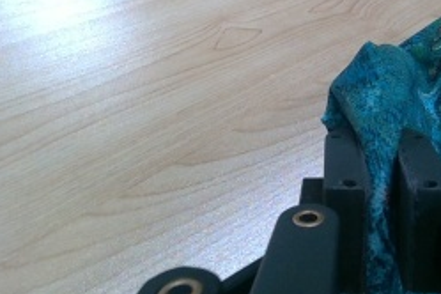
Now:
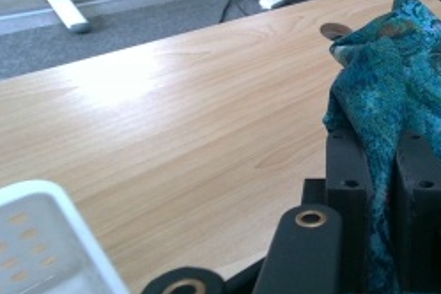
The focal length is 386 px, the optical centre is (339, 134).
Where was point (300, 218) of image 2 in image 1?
on the gripper
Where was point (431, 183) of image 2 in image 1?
on the gripper
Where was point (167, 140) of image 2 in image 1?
out of view
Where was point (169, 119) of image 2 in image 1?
out of view
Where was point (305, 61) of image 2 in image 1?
out of view
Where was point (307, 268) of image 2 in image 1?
on the gripper
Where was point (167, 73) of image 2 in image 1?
out of view
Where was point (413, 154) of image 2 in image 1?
on the gripper
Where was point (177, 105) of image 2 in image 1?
out of view
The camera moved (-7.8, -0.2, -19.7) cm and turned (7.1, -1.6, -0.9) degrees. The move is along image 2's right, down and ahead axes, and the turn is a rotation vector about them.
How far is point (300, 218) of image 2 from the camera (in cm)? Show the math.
Match in image 1: it moves with the camera, so can't triangulate
Depth by eye ≈ 7.3 cm
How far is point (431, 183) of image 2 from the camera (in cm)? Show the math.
Match in image 1: it moves with the camera, so can't triangulate
Depth by eye ≈ 8.2 cm
